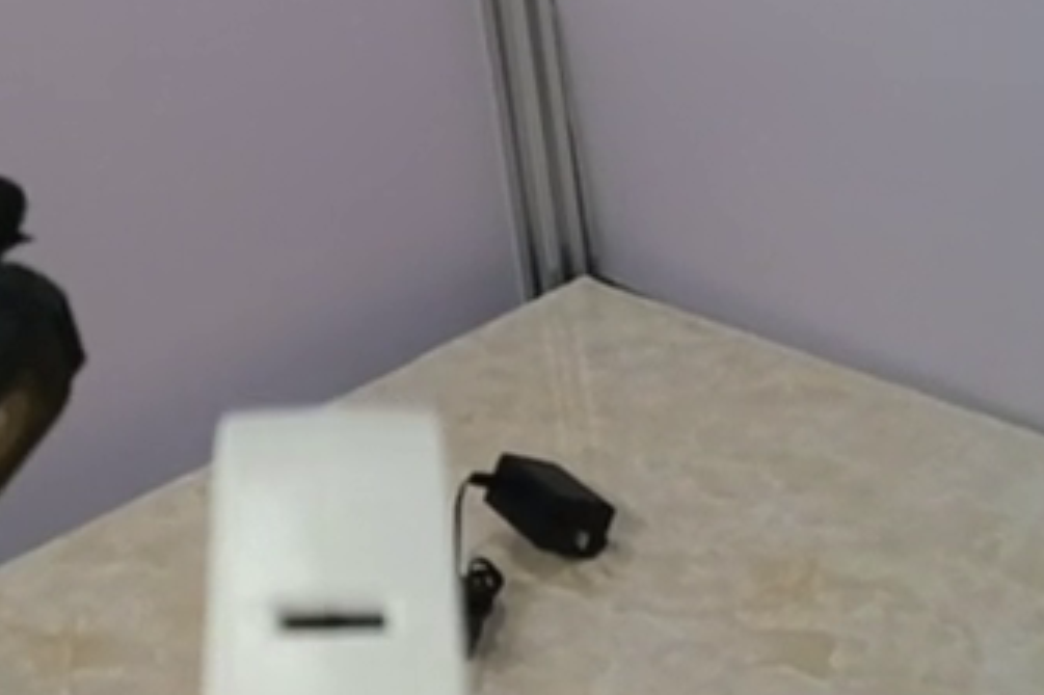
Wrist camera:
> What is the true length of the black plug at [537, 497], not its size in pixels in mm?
Tip to tip, the black plug at [537, 497] measures about 61 millimeters.
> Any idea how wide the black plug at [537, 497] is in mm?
The physical width of the black plug at [537, 497] comes out to 35 millimeters.
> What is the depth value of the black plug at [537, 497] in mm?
The picture puts the black plug at [537, 497] at a depth of 690 millimeters.
